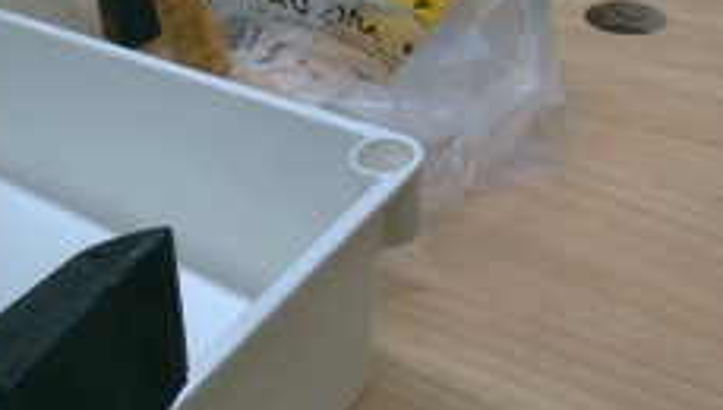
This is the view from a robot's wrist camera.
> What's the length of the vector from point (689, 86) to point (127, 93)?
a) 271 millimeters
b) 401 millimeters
a
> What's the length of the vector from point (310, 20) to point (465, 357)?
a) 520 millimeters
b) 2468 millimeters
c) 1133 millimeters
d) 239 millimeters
d
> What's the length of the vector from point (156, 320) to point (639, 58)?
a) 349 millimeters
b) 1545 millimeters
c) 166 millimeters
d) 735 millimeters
a
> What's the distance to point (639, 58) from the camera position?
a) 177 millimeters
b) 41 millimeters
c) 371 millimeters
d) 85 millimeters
c
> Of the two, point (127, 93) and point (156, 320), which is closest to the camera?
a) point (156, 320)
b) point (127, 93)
a
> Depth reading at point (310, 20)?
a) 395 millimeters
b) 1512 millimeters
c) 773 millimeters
a
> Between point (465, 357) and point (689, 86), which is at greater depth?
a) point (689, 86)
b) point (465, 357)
a
